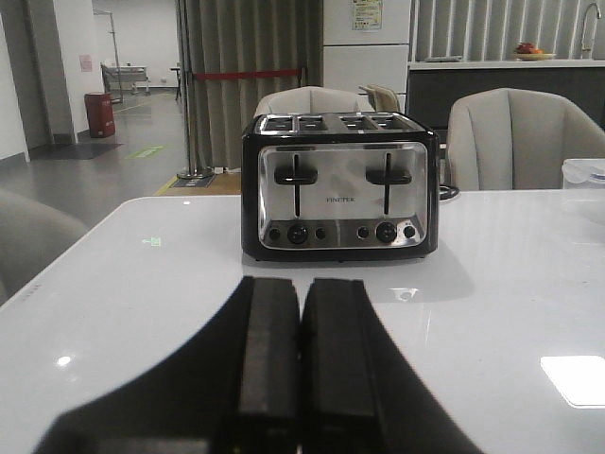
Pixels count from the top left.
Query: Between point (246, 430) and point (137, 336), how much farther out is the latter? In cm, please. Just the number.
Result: 40.0
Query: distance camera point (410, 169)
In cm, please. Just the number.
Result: 57.9
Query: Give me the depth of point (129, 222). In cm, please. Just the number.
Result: 79.4
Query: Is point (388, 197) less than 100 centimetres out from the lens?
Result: Yes.
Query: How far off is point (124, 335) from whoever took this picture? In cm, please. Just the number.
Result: 47.2
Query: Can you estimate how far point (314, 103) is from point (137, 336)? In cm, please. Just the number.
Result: 121.9
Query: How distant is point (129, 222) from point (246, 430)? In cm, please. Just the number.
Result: 77.9
